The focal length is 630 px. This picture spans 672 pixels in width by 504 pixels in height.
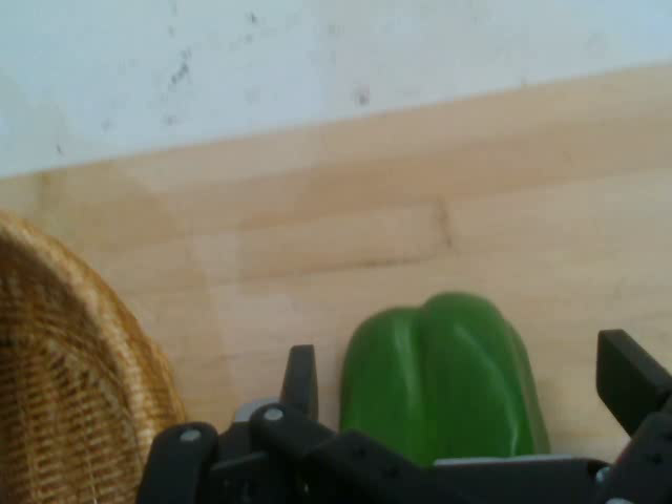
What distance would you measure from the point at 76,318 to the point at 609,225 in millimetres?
229

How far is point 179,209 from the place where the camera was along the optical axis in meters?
0.300

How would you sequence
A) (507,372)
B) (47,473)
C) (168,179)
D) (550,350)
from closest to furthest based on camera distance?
(507,372) → (550,350) → (47,473) → (168,179)

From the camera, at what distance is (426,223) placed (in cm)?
27.4

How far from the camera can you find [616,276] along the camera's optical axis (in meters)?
0.252

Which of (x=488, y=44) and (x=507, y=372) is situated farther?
(x=488, y=44)

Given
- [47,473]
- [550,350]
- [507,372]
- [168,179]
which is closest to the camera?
[507,372]

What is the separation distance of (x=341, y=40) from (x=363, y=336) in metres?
0.158

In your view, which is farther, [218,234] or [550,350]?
[218,234]

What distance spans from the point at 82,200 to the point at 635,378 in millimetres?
258

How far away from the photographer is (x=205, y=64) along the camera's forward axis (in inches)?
12.55

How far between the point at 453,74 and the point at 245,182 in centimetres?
10.7

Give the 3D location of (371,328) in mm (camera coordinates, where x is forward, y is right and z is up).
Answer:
(217, 12, -26)

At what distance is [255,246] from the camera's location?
287mm

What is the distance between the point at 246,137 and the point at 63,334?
123 mm

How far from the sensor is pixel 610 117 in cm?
27.0

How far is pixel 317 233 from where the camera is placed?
0.282 meters

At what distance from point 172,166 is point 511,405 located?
0.197 m

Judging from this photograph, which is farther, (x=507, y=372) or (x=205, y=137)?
(x=205, y=137)

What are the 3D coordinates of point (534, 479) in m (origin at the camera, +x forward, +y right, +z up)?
(0.103, 0.032, -0.037)

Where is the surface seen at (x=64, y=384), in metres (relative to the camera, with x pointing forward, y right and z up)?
(0.282, -0.120, -0.059)

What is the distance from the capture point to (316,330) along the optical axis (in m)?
0.270

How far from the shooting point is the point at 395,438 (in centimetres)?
19.3
